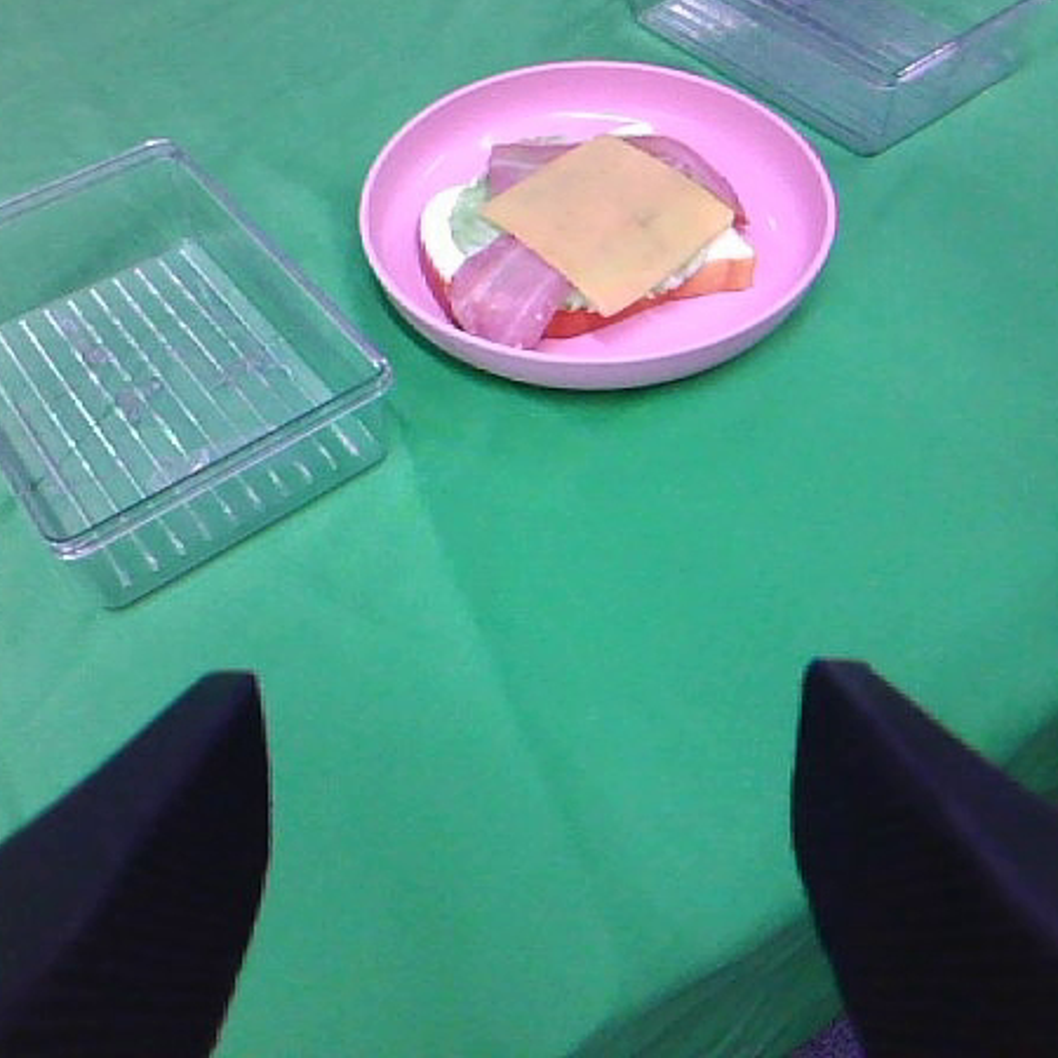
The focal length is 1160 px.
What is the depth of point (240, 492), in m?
0.421
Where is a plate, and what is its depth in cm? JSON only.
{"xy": [553, 99], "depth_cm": 58.4}
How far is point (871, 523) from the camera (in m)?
0.435
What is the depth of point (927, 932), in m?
0.088
